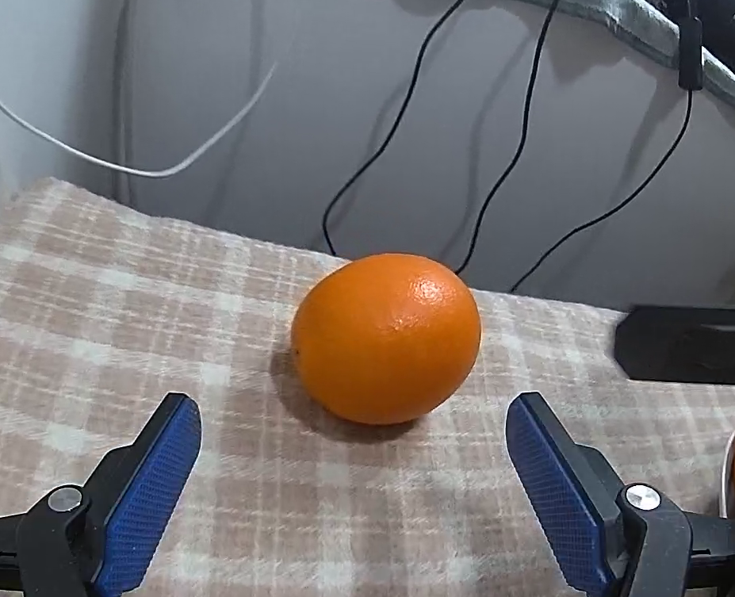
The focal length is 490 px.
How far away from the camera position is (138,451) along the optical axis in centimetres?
8.7

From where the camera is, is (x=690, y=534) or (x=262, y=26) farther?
(x=262, y=26)

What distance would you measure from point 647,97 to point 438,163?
216mm

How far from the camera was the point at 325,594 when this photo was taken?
0.14 m

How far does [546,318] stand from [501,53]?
0.22m

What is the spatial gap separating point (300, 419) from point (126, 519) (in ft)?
0.37

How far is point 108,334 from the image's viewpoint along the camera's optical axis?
17.3 cm

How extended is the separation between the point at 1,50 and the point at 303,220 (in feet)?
1.06

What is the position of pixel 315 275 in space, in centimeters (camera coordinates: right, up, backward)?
(-2.5, 1.1, -23.7)

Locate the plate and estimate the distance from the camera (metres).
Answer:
[730,457], 0.208 metres

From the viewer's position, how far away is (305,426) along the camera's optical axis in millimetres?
182

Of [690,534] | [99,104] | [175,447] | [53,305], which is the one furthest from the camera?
[99,104]

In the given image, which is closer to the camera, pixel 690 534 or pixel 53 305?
pixel 690 534

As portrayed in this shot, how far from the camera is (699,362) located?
0.10 m

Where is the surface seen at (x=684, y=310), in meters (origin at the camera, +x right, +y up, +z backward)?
(0.079, -0.004, -0.103)

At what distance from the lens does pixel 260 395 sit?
18.4cm

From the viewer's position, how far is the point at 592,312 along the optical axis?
30.6cm

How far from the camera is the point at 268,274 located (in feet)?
0.74
